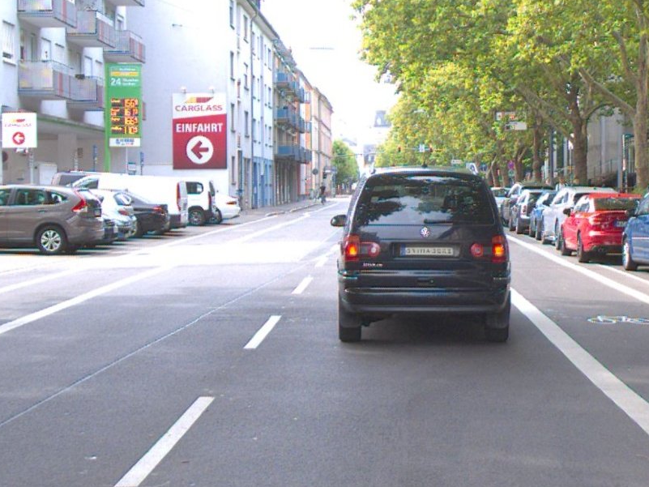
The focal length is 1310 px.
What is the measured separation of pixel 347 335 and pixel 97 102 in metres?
46.8

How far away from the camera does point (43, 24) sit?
173ft

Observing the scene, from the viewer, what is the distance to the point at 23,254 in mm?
32606

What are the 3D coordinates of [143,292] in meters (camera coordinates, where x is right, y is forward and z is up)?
(-2.69, 19.79, -0.68)

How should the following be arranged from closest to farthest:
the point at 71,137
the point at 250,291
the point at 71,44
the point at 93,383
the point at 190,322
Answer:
the point at 93,383
the point at 190,322
the point at 250,291
the point at 71,44
the point at 71,137

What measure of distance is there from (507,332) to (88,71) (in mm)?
52197

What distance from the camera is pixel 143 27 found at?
73665 mm

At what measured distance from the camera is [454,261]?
12379 mm

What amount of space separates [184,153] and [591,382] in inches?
2520

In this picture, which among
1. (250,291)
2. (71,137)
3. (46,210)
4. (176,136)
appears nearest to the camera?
(250,291)

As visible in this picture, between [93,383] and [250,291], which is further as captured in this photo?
[250,291]

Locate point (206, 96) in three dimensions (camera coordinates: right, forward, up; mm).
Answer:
(-6601, 73516, 7807)

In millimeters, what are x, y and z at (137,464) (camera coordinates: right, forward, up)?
(-1081, 7763, -1222)

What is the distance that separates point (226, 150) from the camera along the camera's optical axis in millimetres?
73624

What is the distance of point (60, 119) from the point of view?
54.5m

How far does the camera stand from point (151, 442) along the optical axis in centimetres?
841

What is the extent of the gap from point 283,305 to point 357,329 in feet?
15.1

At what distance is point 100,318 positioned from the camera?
16216 mm

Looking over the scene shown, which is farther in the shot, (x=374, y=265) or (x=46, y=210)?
(x=46, y=210)

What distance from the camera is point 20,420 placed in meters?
9.27

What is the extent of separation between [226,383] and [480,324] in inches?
128

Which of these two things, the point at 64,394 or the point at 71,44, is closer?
the point at 64,394

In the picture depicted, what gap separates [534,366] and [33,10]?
44.6 meters
